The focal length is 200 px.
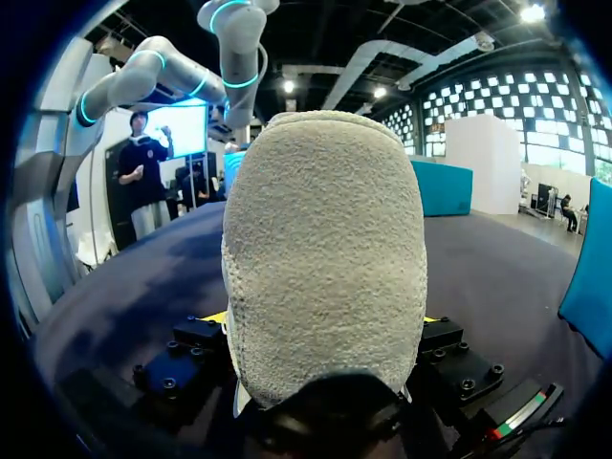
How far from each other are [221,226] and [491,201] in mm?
5307

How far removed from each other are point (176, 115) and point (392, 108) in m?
6.901

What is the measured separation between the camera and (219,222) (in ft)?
1.579

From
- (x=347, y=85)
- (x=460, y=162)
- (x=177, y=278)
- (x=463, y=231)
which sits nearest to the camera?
(x=177, y=278)

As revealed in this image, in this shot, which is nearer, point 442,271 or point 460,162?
point 442,271

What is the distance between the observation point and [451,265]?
216 millimetres

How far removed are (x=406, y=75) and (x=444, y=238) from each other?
6293 millimetres

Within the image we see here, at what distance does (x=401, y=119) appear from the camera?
5701mm

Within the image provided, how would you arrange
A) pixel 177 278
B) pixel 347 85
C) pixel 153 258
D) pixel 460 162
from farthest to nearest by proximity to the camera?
1. pixel 347 85
2. pixel 460 162
3. pixel 153 258
4. pixel 177 278

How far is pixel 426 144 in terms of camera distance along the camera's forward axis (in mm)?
5230

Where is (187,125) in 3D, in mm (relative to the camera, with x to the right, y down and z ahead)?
(-1359, -1130, 1528)

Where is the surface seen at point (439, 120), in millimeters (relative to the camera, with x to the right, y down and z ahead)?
(3515, -3335, 4421)

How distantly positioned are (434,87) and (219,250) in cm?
688.7

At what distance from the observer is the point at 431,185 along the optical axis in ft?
1.443

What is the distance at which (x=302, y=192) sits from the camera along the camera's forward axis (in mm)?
59

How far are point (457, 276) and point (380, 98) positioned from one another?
748.5cm

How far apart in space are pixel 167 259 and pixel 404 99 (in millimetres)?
7576

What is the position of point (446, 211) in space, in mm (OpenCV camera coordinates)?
(348, -64, 472)

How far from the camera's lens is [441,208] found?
0.466m

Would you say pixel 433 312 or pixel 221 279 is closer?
pixel 433 312

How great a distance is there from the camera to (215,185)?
407.7 cm

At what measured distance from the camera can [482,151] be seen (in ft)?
10.941

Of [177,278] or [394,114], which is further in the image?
[394,114]
